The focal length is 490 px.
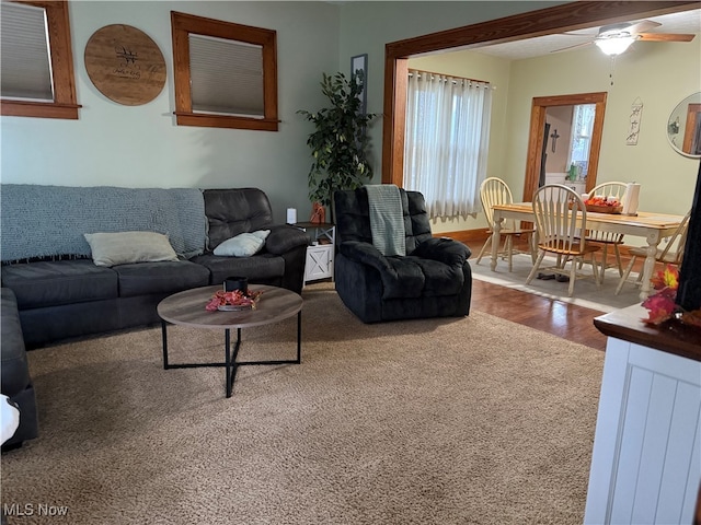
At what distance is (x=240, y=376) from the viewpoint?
8.61 feet

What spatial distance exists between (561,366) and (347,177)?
273 cm

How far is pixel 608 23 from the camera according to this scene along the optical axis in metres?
3.08

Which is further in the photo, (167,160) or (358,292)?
(167,160)

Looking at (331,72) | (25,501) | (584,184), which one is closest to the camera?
(25,501)

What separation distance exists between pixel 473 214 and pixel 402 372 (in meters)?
4.70

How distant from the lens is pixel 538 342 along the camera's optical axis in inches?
126

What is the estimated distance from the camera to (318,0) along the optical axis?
4.74 m

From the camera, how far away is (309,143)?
479 cm

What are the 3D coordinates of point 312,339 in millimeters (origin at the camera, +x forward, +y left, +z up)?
(3168, 246, -502)

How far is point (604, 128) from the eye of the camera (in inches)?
239

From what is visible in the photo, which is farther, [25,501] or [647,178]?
[647,178]

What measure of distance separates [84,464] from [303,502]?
871mm

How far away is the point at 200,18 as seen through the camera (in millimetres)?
4109

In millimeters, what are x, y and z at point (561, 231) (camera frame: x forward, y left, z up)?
(4395, -1900, 281)

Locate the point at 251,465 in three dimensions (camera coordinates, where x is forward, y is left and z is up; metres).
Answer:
(1.88, 0.38, -0.79)

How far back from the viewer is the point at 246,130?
14.9ft

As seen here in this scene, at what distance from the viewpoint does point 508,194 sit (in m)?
5.75

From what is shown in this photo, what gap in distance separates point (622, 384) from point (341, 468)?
3.55ft

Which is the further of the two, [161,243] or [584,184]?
[584,184]

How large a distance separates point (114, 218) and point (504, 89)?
18.4ft

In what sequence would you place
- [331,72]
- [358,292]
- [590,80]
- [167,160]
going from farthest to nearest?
[590,80], [331,72], [167,160], [358,292]

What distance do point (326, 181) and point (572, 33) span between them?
3140mm
